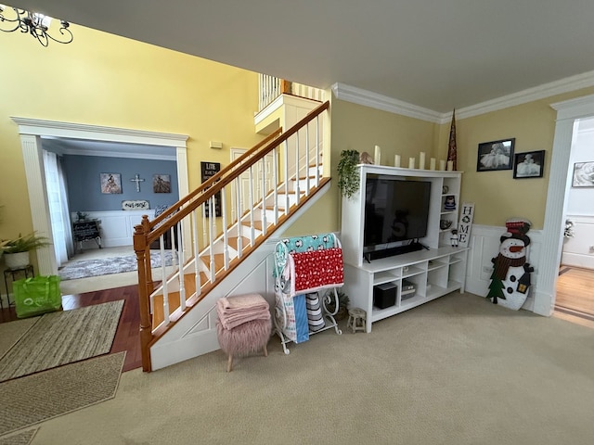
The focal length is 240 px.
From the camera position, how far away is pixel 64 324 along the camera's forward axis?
2.54 m

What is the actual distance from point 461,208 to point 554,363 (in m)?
1.96

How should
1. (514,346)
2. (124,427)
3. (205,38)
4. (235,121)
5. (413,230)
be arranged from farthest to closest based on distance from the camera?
(235,121) > (413,230) > (514,346) > (205,38) > (124,427)

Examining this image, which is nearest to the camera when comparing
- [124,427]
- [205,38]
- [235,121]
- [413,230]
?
[124,427]

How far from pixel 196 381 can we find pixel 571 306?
165 inches

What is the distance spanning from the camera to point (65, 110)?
3.18 metres

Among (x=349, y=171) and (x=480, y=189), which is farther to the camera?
(x=480, y=189)

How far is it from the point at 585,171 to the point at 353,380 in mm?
5769

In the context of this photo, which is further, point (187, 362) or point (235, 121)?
point (235, 121)

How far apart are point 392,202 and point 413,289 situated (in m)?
1.08

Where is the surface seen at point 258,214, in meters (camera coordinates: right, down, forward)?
(-0.50, -0.10, 3.15)

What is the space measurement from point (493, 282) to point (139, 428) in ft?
12.2

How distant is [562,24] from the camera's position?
1609mm

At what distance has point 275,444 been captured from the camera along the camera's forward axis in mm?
1326

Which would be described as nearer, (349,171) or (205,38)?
(205,38)

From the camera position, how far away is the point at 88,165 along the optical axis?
19.3ft

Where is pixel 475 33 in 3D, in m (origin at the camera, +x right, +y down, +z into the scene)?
(1.25, -1.33, 1.71)

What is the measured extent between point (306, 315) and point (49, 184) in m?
5.40

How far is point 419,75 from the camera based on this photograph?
2.32 metres

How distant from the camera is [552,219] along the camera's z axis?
2.63 m

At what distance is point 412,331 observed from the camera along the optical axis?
2439 millimetres

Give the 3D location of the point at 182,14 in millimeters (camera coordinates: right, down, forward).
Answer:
(-720, -1308, 1524)

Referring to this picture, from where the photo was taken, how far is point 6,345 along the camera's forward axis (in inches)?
86.0
